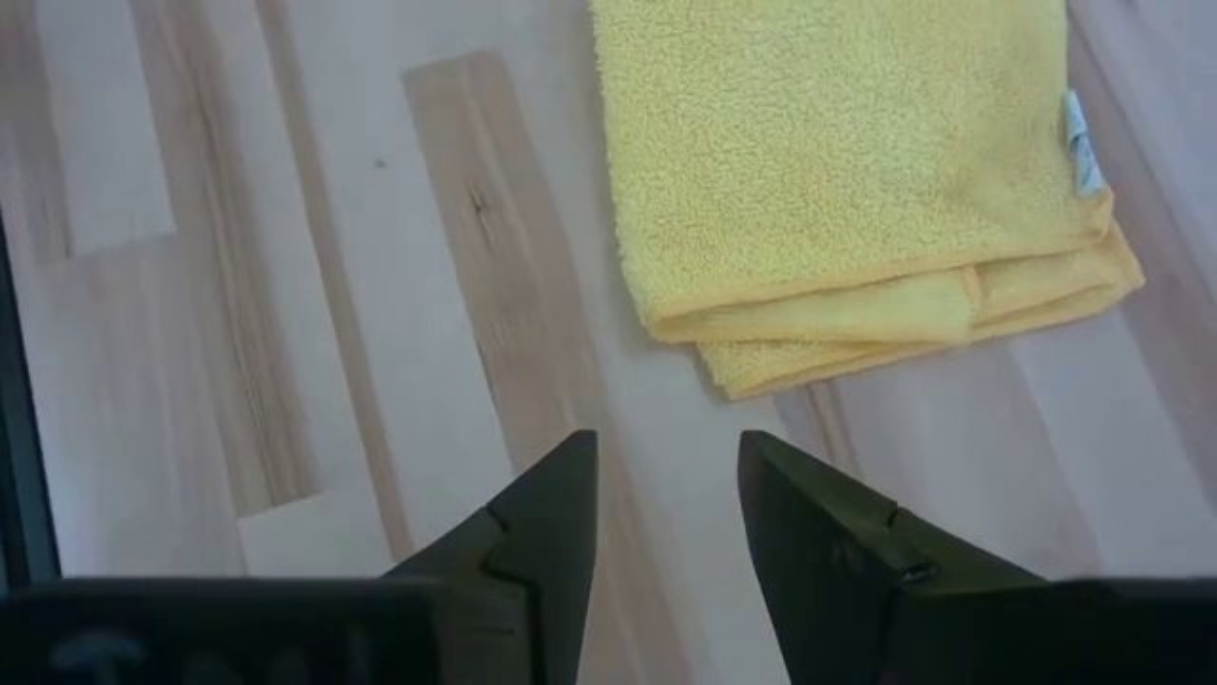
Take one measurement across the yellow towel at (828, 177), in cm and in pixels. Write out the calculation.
True size ≈ 16.2 cm
Edge pixels: (616, 204), (1067, 148)
Size in the image = √((1067 - 616)² + (204 - 148)²) = 454 px
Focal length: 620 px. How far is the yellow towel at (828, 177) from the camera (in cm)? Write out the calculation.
Depth = focal length · true size / size in the image = 620 · 16.2 / 454 = 22.1 cm
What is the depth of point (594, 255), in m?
0.213
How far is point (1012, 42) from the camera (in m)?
0.221
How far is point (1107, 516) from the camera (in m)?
0.204
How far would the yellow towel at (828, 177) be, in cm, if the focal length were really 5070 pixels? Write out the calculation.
Depth = focal length · true size / size in the image = 5070 · 16.2 / 454 = 180.9 cm
